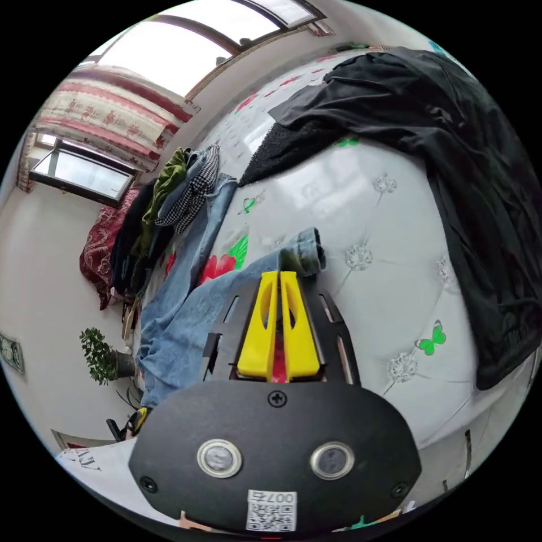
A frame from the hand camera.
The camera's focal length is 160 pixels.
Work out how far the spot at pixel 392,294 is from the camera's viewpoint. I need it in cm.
About 14.2 centimeters from the camera.
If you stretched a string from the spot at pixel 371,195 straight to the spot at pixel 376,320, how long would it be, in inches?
Best guess: 6.3 inches.
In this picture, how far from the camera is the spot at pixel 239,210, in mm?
Depth: 343 millimeters.
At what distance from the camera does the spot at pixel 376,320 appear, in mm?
Estimated at 146 millimeters.
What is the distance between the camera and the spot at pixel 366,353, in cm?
It's roughly 14.3 centimeters from the lens.
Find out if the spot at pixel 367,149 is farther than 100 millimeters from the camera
Yes.
